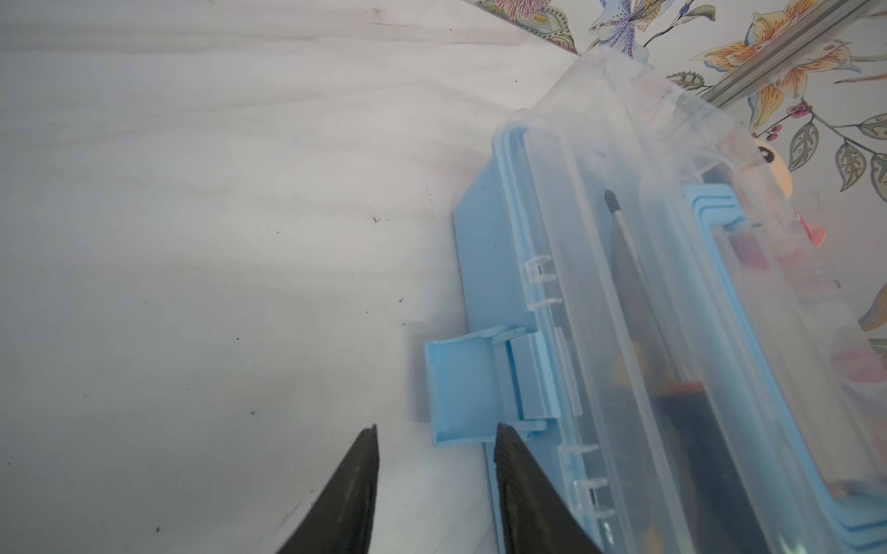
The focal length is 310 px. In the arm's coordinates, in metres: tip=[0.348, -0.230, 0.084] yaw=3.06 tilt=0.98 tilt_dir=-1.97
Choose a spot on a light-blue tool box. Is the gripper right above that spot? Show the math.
Light-blue tool box: pixel (571, 376)
Spot straight below the gripper: (372, 442)
Offset right in the image ≈ 0.057 m
Offset up in the image ≈ 0.023 m
Image right, in the arm's axes = (cos(yaw), sin(yaw)) = (cos(3.06), sin(3.06)) = (-0.997, 0.082)
Image up, in the arm's axes = (-sin(yaw), cos(yaw)) = (-0.082, -0.997)
Move = offset right × image right + offset up × image up = 0.057 × (-0.997, 0.082) + 0.023 × (-0.082, -0.997) = (-0.059, -0.018) m
New position = tip + move = (0.348, -0.230) + (-0.059, -0.018) = (0.289, -0.248) m
Length of the move = √((-0.059)² + (-0.018)²) = 0.062 m
Lined up (within 0.02 m)? 0.062 ≥ 0.02, so no
